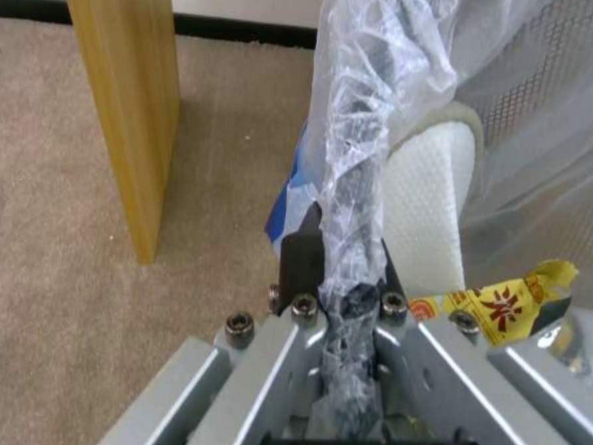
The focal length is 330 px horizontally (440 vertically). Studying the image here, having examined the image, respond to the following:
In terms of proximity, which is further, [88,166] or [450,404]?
[88,166]

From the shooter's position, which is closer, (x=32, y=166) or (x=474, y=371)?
(x=474, y=371)

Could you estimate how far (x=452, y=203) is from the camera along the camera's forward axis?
167mm

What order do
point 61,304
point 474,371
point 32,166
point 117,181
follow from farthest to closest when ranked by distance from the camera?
point 32,166 > point 61,304 > point 117,181 > point 474,371

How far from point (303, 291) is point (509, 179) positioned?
0.166 meters

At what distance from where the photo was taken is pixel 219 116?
792 mm

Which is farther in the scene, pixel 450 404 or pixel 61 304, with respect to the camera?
pixel 61 304

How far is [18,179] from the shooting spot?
2.022 feet

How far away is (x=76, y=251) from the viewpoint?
0.552 meters

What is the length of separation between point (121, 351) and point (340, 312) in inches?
18.77

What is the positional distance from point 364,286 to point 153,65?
54.8 centimetres

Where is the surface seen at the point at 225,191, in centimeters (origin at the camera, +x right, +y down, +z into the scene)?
(-14.4, -4.8, 66.7)

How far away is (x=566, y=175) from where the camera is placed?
18.7 cm

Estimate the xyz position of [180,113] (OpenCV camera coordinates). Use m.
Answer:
(-0.275, -0.195, 0.781)

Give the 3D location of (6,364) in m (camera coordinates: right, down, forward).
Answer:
(-0.399, 0.146, 0.445)

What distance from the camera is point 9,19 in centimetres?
90.0

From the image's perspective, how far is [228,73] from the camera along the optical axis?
2.939 ft

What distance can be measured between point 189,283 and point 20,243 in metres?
0.288

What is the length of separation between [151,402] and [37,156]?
2.527 feet

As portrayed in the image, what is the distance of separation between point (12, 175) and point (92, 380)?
38.3 cm

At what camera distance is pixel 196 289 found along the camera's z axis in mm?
543

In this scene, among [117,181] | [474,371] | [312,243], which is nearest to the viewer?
[474,371]

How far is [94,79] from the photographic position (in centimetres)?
36.0
